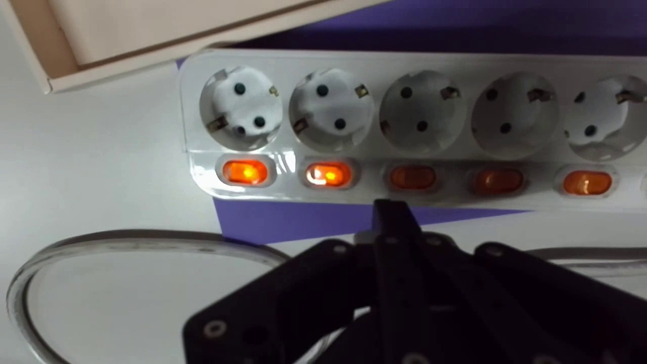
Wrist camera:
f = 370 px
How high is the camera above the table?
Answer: The camera is at 21.1cm.
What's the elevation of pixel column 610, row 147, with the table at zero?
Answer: It's 3.1cm up.
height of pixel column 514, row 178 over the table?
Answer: Its height is 3.8cm.
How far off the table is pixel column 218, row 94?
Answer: It's 2.2cm up.
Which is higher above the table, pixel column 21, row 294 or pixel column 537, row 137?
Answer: It's pixel column 537, row 137.
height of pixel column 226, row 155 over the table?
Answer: It's 3.6cm up.
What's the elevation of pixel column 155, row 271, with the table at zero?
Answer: Its height is 0.0cm.
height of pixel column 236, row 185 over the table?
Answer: Its height is 3.6cm.
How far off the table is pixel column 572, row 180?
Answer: Its height is 3.8cm.
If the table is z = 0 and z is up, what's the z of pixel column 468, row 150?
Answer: It's 3.8cm up.
